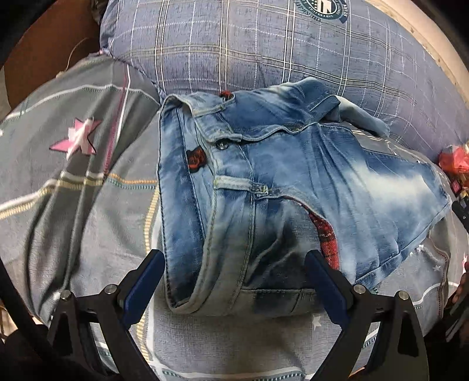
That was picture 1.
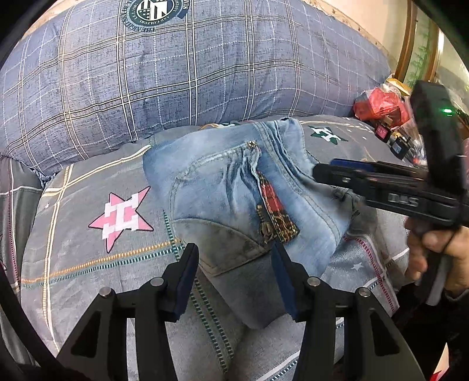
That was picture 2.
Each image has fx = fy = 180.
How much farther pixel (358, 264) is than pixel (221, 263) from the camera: 1.2 inches.
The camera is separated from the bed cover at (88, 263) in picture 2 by 6.4 inches.
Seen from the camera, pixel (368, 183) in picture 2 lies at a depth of 4.3 inches.
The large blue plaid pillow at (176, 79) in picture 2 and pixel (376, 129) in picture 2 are 26.5 inches apart.
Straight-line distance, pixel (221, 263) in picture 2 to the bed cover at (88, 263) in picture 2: 7.1 inches.
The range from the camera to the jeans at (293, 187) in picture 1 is 6.6 inches.
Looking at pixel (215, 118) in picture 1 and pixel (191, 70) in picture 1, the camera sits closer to pixel (215, 118) in picture 1.
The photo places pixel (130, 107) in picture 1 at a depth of 10.1 inches.
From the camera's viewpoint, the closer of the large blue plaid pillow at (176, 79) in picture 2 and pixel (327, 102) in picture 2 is the large blue plaid pillow at (176, 79) in picture 2.
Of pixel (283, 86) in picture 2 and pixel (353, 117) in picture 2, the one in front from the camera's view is pixel (283, 86) in picture 2.
